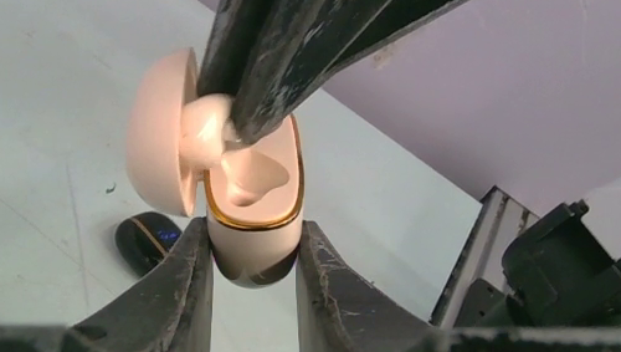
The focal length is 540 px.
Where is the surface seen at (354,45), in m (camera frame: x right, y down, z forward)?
(0.010, -0.031, 0.130)

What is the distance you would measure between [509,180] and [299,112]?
0.282m

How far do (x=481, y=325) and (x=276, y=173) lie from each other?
0.341m

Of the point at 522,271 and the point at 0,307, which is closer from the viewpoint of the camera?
the point at 0,307

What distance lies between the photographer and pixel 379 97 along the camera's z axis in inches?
28.23

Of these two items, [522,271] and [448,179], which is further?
[448,179]

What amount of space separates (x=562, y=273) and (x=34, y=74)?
1.448ft

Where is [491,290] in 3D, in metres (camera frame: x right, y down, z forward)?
(0.166, 0.105, 0.508)

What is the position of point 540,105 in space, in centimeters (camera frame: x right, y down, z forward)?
(26.7, -8.3, 64.1)

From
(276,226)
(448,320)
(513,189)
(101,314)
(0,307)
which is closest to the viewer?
(101,314)

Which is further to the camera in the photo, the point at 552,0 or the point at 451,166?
the point at 451,166

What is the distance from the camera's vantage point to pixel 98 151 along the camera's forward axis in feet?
1.376

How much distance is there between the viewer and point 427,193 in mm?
618

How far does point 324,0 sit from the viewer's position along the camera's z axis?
0.103 meters

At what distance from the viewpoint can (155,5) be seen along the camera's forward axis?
0.661m

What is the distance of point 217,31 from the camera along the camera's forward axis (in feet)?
0.367

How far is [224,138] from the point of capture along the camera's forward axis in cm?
11.6

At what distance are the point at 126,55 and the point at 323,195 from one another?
0.252 meters

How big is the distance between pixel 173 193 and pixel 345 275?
0.125 ft

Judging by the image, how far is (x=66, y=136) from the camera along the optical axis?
41.5cm

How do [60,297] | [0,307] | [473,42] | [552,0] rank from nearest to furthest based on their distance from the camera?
[0,307] < [60,297] < [552,0] < [473,42]

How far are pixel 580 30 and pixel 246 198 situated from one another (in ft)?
1.925

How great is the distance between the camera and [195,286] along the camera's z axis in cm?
9.8
